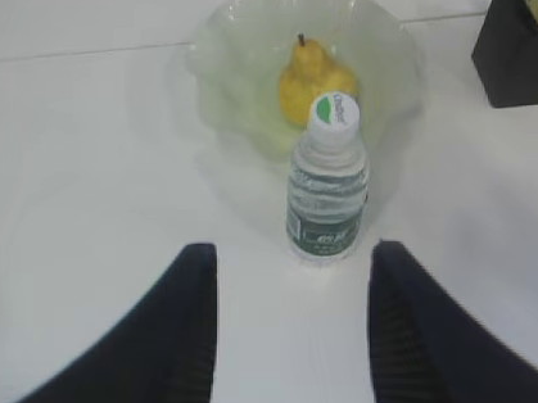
Measured in 3D, the distance from the pen holder seen at [527, 64] to the bottle seen at [329, 161] is 26 centimetres.
Comparing the bottle seen at [329, 161] and the pen holder, the smaller distance from the camera belongs to the bottle.
The bottle seen at [329, 161] has a width of 5 centimetres.
